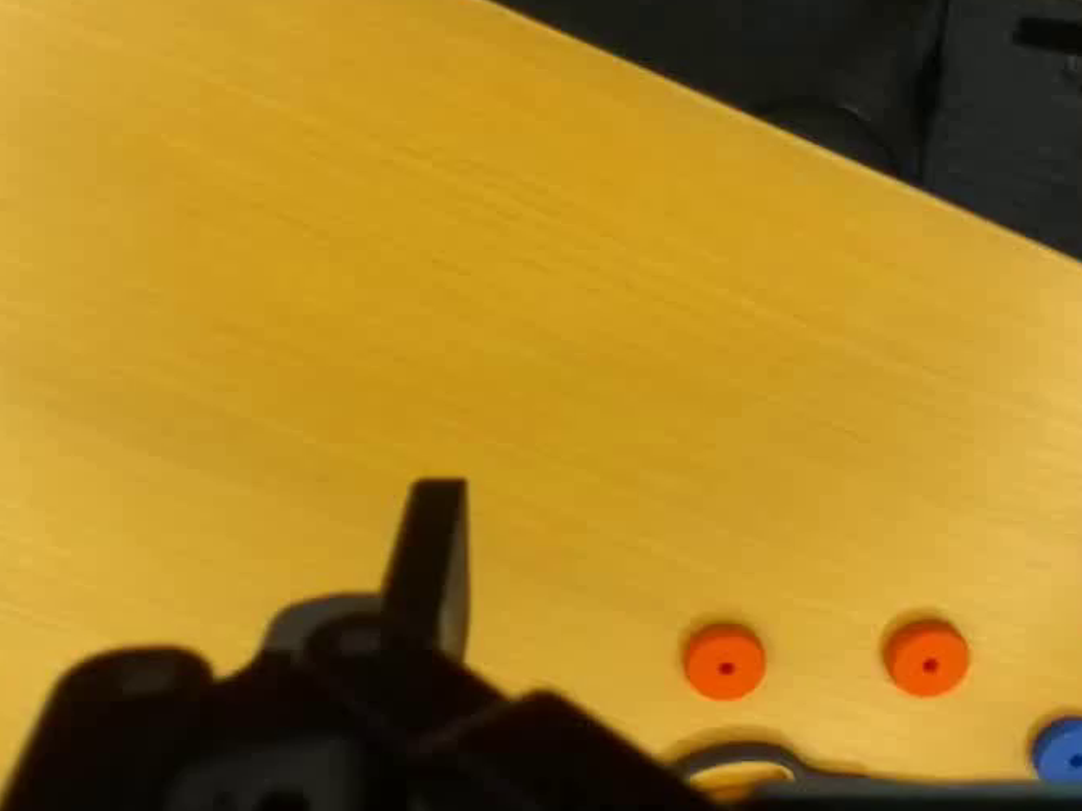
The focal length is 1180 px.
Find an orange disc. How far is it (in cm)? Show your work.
Position in the image: (723, 653)
Edge pixels: (684, 661), (765, 661)
Size in the image = 765 − 684 = 81 px
Physical size ≈ 3.7 cm
Distance from the camera = focal length × physical size / size in the image = 1180 × 3.7 / 81 = 53.9 cm
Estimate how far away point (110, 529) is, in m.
0.513
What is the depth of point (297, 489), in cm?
50.9
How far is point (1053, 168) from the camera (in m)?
1.484
